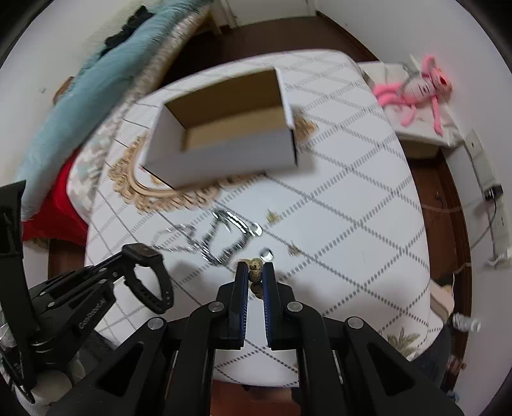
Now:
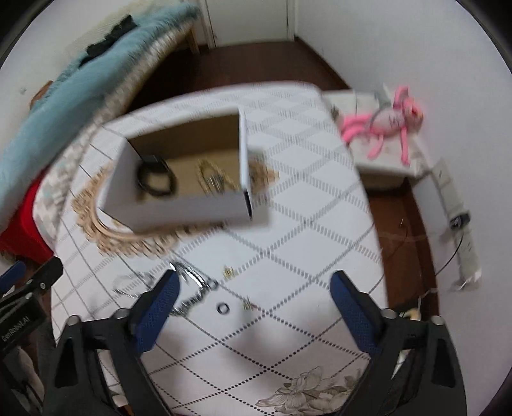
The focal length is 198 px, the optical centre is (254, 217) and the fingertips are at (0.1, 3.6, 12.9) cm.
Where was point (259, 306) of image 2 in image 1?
[304, 251]
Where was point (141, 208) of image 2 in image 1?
[184, 157]
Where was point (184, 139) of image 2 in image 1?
[222, 98]
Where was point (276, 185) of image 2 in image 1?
[316, 135]
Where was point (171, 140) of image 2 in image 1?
[210, 100]
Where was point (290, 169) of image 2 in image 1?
[328, 122]
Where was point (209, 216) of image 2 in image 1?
[253, 162]
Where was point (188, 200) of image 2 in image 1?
[232, 142]
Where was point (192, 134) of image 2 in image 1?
[230, 93]
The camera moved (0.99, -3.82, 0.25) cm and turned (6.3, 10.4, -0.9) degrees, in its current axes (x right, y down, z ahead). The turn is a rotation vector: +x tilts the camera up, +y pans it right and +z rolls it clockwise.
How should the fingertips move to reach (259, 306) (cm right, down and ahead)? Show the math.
Match in image 1: (304, 251)
Lens distortion: too large to triangulate
Depth ~ 20.0 cm
Right of the camera ~ 0.5 cm
Down from the camera ~ 9.7 cm
Offset = (right, down, depth) - fingertips = (0.5, 9.7, 20.0) - (0.1, 3.6, 12.9) = (0.4, 6.1, 7.1) cm
Is that point where the fingertips would close? no
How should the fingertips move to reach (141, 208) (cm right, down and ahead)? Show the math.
Match in image 1: (184, 157)
Lens distortion: too large to triangulate
Depth ~ 19.0 cm
Right of the camera ~ -12.4 cm
Down from the camera ~ -0.9 cm
Offset = (right, down, depth) - fingertips = (-12.4, -0.9, 19.0) - (0.1, 3.6, 12.9) = (-12.5, -4.5, 6.1) cm
Is that point where the fingertips would close? no
